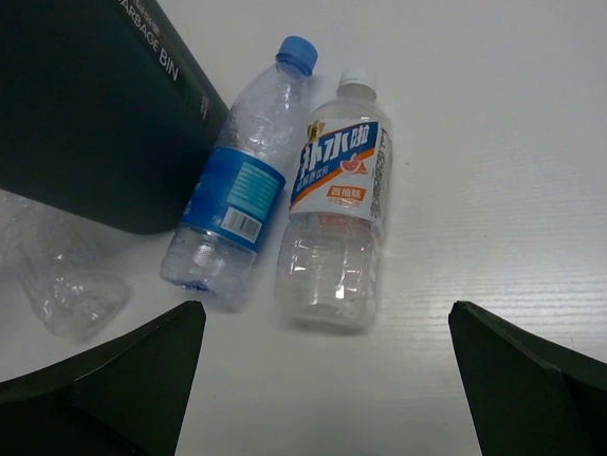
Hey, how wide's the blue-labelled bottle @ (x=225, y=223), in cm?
6 centimeters.
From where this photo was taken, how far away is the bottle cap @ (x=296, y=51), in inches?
13 inches.
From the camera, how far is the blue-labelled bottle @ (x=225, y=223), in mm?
297 millimeters.
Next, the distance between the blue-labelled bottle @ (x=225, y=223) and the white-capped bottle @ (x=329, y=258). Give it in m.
0.08 meters.
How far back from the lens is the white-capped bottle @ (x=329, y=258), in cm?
27 centimeters.
